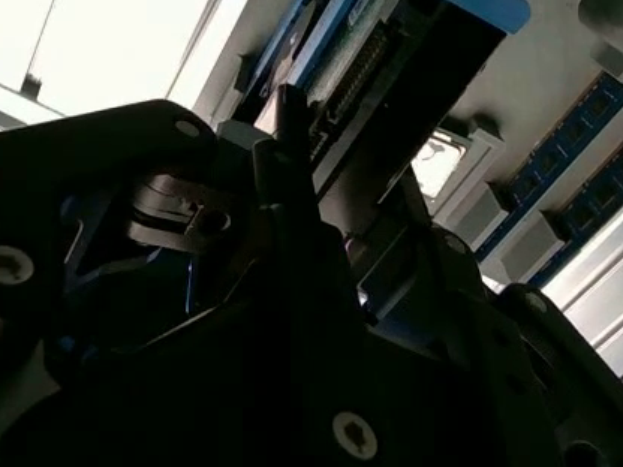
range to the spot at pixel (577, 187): 31 cm
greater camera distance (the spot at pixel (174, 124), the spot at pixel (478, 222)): the spot at pixel (478, 222)
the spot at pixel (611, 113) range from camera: 26 cm
